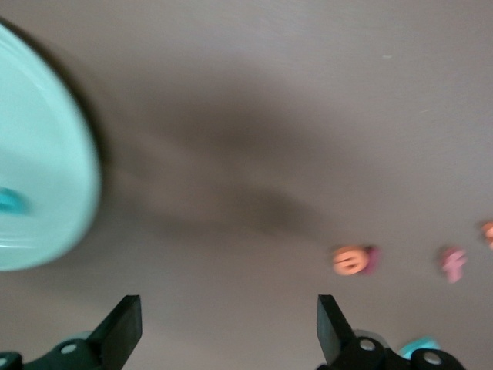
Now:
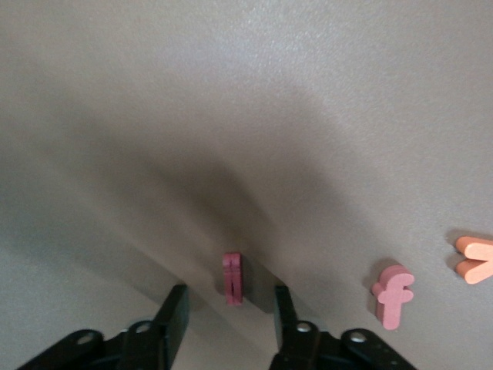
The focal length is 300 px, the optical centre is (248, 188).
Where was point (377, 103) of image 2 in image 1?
[421, 177]
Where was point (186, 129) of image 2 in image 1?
[324, 217]
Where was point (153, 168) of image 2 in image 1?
[310, 238]
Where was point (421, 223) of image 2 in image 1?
[459, 224]
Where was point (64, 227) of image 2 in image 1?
[268, 277]
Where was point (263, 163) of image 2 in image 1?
[366, 220]
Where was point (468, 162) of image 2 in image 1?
[478, 189]
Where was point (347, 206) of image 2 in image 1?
[415, 227]
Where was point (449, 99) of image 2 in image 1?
[459, 164]
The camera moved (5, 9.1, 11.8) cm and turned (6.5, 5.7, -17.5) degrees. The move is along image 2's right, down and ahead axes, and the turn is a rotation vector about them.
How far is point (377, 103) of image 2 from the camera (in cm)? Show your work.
Match in image 1: (421, 177)
Lens distortion: small
Corrected for the turn = (421, 177) rotated by (-6.5, -5.7, 17.5) degrees = (376, 257)
Parallax in y = 257 − 103 = 154 px
Pixels from centre = 257 − 188 = 69 px
Depth = (focal length × move down − pixels from centre × move ahead) / parallax = (300 × 9.1 − 69 × 11.8) / 154 = (2730 − 814.2) / 154 = 1915.8 / 154 = 12.4 cm
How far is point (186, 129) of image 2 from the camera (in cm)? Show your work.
Match in image 1: (324, 217)
Lens distortion: small
Corrected for the turn = (324, 217) rotated by (-6.5, -5.7, 17.5) degrees = (277, 268)
Parallax in y = 268 − 129 = 139 px
Pixels from centre = 268 − 188 = 80 px
Depth = (focal length × move down − pixels from centre × move ahead) / parallax = (300 × 9.1 − 80 × 11.8) / 139 = (2730 − 944) / 139 = 1786 / 139 = 12.8 cm
